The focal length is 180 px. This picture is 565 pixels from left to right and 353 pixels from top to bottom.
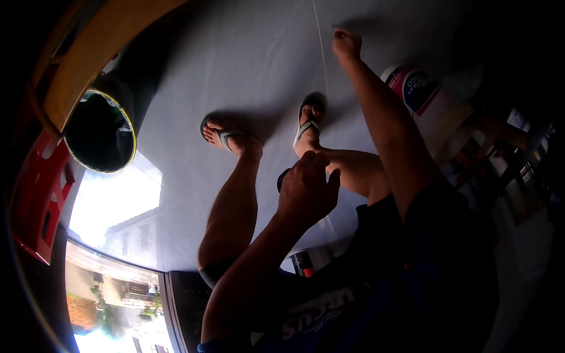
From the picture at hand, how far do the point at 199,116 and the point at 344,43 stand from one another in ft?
1.583

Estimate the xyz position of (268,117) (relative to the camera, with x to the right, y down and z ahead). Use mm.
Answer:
(-57, -221, 619)

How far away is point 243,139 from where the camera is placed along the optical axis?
1.839ft

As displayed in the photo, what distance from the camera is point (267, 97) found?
546mm

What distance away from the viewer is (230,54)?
0.397 m

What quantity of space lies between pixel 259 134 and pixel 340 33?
1.496ft

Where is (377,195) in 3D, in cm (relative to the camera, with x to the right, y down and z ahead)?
(22.0, 3.6, 38.8)

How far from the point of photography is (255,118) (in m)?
0.606

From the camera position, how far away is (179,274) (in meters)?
1.669

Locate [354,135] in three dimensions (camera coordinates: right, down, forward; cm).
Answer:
(32.6, -21.0, 78.8)

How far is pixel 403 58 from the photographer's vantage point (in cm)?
48.6

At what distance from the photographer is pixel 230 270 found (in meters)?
0.261

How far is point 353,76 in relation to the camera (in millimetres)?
346

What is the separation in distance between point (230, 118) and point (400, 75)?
2.131ft

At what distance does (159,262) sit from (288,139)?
8.180 feet

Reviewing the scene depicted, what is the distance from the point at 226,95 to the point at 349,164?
16.61 inches

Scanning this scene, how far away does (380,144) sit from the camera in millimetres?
300
